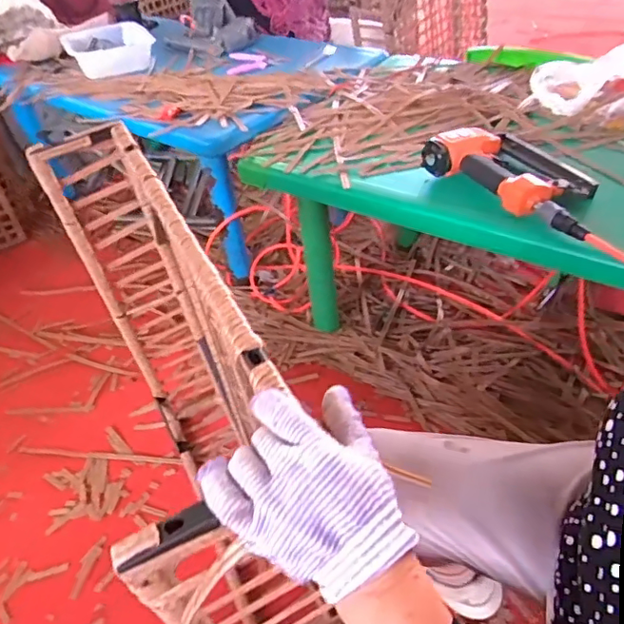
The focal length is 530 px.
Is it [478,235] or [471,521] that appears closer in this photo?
[471,521]

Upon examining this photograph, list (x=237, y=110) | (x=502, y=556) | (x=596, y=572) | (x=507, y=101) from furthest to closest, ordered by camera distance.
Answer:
(x=237, y=110) > (x=507, y=101) > (x=502, y=556) > (x=596, y=572)

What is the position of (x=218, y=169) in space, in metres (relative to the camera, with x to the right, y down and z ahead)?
(-0.198, -0.301, 1.128)

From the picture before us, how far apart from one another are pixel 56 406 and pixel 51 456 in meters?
0.145

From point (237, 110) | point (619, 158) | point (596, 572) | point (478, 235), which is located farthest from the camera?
point (237, 110)

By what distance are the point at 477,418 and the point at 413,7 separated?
1.232m

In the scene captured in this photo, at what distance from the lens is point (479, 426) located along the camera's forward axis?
1.028 metres

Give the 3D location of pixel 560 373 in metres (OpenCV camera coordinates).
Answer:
(0.516, 0.127, 1.105)

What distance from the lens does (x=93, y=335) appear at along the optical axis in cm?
136.7

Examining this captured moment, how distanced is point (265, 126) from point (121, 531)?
31.59 inches

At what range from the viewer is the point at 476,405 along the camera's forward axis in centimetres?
105.7

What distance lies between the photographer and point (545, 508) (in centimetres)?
50.5

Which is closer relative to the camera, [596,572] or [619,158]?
[596,572]

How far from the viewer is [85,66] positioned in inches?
52.82

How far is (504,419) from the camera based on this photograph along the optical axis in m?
1.030

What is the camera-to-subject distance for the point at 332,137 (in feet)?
3.181

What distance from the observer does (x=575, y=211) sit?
732 mm

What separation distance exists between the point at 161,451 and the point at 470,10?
1.638m

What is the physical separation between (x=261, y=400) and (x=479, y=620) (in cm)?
67.7

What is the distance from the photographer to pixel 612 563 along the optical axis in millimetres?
290

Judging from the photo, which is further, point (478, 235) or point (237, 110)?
point (237, 110)

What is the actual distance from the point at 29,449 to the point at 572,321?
1216 millimetres

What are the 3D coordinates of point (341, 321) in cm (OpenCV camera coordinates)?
(6.9, 2.4, 127.3)
